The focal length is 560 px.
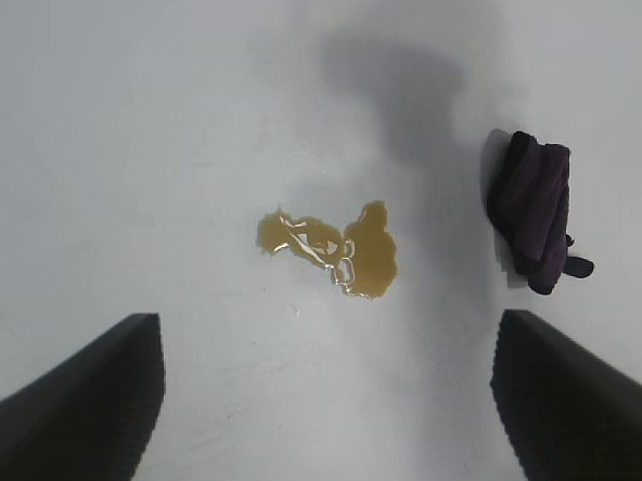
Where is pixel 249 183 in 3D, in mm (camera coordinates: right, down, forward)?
(-39, -32, 308)

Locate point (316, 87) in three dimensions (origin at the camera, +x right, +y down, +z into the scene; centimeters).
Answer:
(-0.3, -9.1, 32.7)

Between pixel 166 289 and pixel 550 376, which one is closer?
pixel 550 376

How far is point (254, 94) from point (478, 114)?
0.18 m

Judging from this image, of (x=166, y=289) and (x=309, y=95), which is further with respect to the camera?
(x=309, y=95)

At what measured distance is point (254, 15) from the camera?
0.988 ft

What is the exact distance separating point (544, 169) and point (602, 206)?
13.6 cm

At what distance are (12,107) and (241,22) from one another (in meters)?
0.12

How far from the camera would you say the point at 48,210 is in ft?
0.83

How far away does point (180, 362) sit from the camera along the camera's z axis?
0.962 feet

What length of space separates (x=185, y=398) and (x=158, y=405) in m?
0.18

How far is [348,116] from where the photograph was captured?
0.34m

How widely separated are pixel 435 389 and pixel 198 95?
258 millimetres

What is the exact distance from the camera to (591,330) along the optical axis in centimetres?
51.2

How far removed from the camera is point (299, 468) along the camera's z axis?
1.114 feet

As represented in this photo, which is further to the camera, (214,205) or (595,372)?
(214,205)

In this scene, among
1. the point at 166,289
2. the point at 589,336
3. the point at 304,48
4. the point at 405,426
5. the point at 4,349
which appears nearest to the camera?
the point at 4,349

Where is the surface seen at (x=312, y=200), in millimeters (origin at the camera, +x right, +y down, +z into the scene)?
(-5, -24, 332)

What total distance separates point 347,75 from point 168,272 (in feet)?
0.52

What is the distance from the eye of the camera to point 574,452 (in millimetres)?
91

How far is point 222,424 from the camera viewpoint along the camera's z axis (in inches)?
12.17

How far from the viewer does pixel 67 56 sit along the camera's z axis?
253 millimetres

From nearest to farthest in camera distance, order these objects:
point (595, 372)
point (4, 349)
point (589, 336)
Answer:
point (595, 372) → point (4, 349) → point (589, 336)
